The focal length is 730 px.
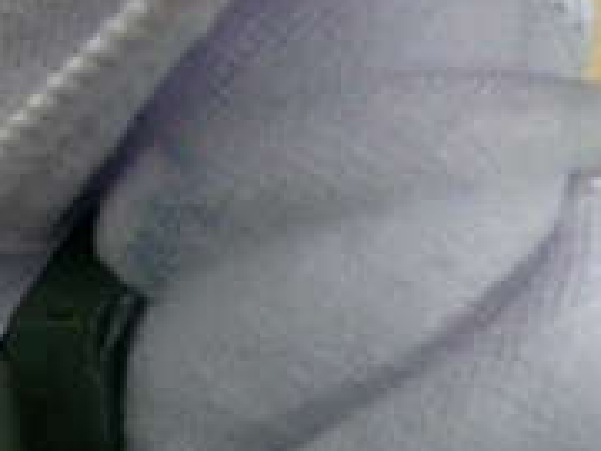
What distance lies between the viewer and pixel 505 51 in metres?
0.070

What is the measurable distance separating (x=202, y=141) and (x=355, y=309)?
0.022 m

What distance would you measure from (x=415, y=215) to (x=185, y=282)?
2.5 centimetres

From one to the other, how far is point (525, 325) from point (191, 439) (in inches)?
1.34

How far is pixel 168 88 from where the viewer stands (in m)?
0.071

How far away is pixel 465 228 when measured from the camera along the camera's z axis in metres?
0.063

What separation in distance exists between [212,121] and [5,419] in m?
0.033

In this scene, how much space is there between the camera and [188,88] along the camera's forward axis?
69 mm

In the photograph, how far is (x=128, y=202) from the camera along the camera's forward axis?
0.076 meters

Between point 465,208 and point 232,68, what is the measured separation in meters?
0.025

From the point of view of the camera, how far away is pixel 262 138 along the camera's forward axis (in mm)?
67

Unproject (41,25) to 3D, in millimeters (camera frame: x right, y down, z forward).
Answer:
(-24, -19, 67)

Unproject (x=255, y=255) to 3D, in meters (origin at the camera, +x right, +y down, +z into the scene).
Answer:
(-0.004, 0.003, 0.069)

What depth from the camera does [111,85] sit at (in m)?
0.066

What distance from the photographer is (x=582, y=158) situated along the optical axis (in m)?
0.072

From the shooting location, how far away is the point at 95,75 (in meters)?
0.066

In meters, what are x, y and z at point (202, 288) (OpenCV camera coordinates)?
(-0.010, 0.006, 0.073)

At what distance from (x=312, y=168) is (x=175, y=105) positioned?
0.016 meters
